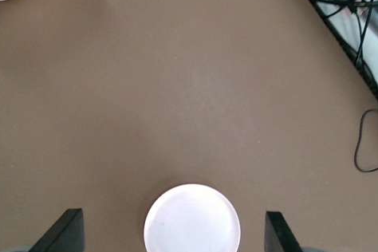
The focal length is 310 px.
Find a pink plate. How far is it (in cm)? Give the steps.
Location: (192, 232)
Endpoints: (143, 233), (240, 233)
Apparent size = 240 - 143 = 97 px
Real size ≈ 18.6 cm
Distance from the camera = focal length * real size / apparent size = 310 * 18.6 / 97 = 59.4 cm
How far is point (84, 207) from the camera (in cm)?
60.7
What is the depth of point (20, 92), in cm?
62.2
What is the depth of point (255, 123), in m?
0.631
